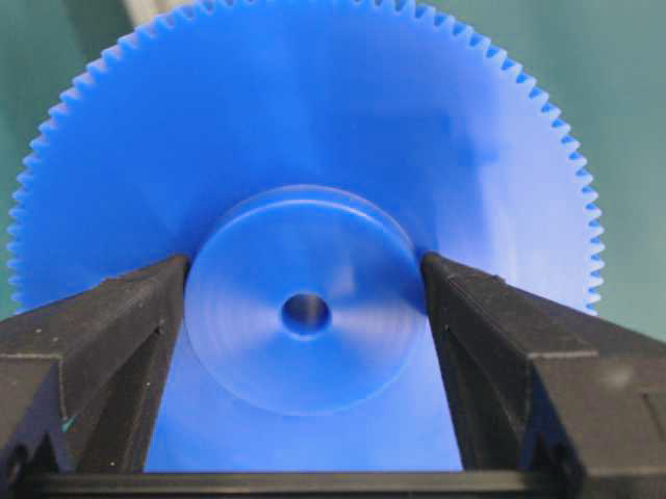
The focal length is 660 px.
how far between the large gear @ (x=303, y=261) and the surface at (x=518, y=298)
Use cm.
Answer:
5.5 centimeters
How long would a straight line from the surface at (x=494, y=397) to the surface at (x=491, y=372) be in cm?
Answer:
2.2 centimeters
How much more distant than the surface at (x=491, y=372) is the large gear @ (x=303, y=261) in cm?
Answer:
4.8 centimeters
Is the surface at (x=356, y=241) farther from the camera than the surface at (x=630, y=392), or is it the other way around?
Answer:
the surface at (x=356, y=241)
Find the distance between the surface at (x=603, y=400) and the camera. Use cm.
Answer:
8.8 centimeters
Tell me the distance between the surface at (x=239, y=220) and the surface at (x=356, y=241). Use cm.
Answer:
2.8 centimeters
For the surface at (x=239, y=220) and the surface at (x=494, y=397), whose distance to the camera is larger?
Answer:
the surface at (x=239, y=220)
